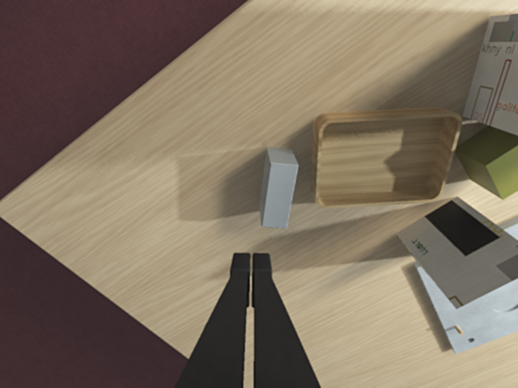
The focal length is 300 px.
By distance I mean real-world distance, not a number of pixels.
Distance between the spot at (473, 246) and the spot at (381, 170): 11.3 cm
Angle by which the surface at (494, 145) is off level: 90°
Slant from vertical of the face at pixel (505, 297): 89°
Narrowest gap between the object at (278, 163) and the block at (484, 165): 17.3 cm
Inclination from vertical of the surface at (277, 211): 90°
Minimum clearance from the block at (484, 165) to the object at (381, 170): 1.8 cm
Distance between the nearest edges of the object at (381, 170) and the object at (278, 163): 2.1 cm
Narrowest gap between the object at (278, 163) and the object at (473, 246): 14.8 cm
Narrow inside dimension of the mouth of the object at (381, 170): 8.7 cm
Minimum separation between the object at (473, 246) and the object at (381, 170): 3.6 cm
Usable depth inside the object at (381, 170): 2.3 cm
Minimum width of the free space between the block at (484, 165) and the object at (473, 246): 2.2 cm
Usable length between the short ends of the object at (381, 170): 12.7 cm
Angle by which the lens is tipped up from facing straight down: 28°
